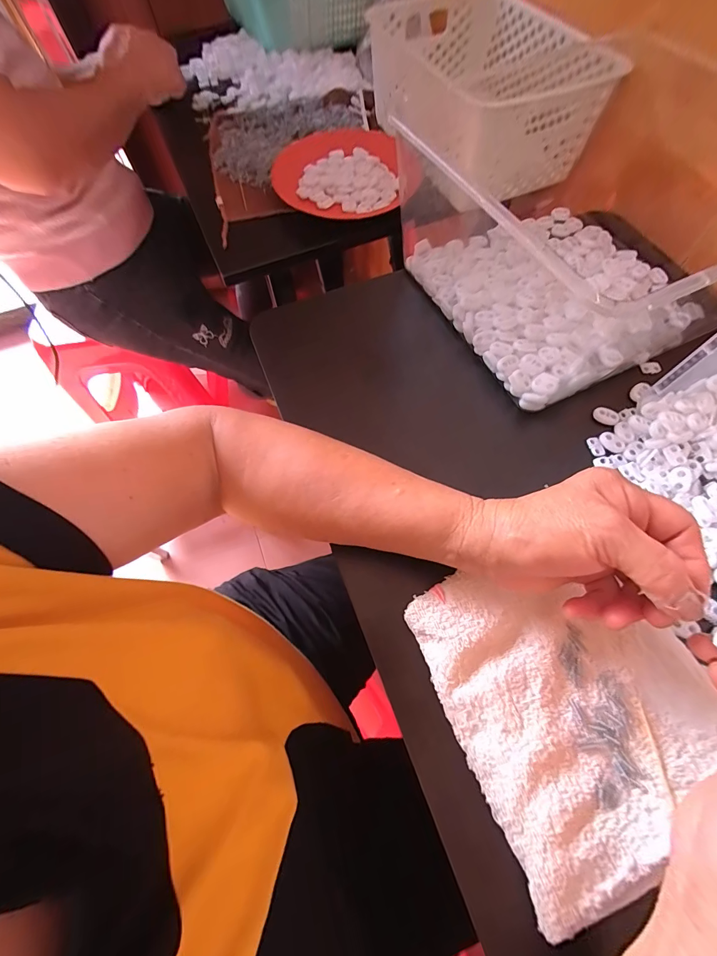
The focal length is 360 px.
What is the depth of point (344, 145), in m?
0.492
